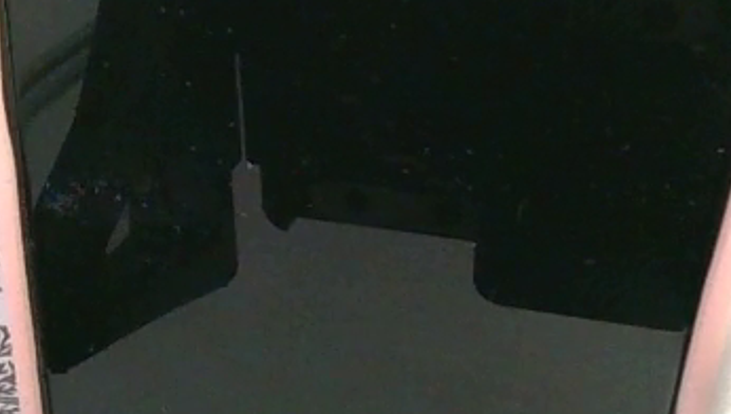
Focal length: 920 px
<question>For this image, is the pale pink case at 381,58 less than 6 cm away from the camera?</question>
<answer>Nope.</answer>
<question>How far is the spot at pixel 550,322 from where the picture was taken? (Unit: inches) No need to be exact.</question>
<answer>Approx. 4 in.</answer>
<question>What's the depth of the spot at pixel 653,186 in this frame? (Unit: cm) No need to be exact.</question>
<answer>Approx. 10 cm.</answer>
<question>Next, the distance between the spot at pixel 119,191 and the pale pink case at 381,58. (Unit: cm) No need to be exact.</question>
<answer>Approx. 3 cm.</answer>
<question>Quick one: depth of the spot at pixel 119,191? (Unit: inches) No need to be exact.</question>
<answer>Approx. 4 in.</answer>
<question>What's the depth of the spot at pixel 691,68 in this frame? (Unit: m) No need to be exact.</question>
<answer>Approx. 0.09 m.</answer>
